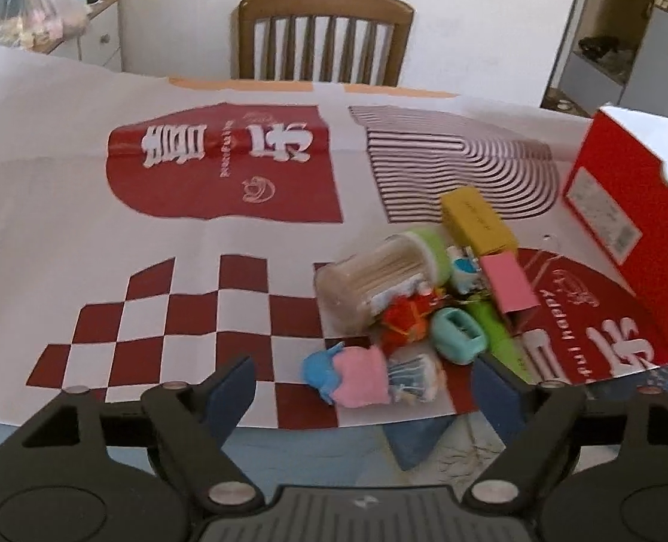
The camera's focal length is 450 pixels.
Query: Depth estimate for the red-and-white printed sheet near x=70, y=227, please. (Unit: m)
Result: 0.316m
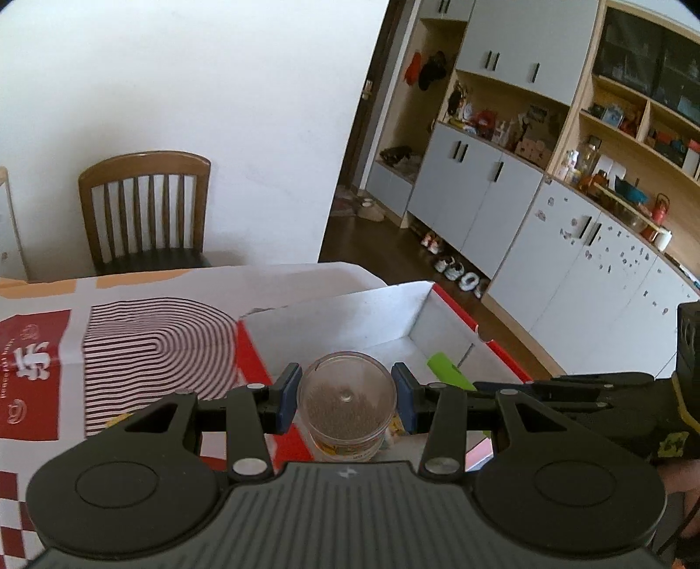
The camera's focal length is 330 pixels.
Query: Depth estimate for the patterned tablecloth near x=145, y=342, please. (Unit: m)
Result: 0.355m
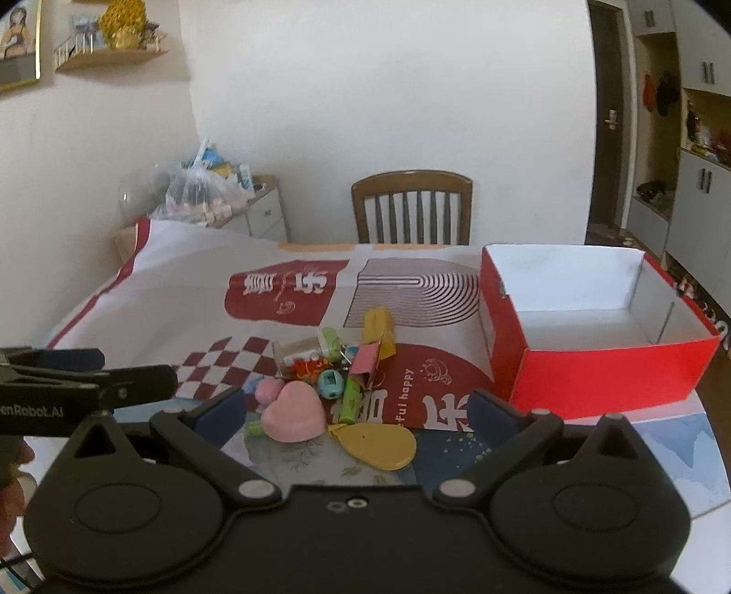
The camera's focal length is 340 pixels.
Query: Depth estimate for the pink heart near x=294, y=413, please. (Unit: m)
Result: 0.335m
